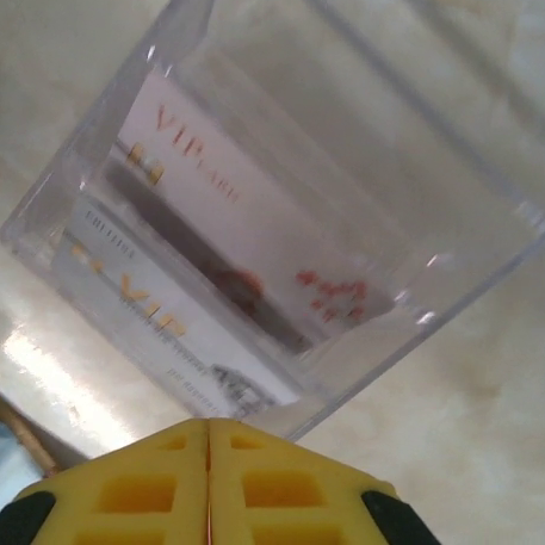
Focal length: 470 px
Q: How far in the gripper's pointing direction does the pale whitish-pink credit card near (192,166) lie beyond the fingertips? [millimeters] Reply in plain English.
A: Still 55 mm.
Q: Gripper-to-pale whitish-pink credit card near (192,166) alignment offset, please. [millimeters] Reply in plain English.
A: Roughly 4 mm left and 41 mm up.
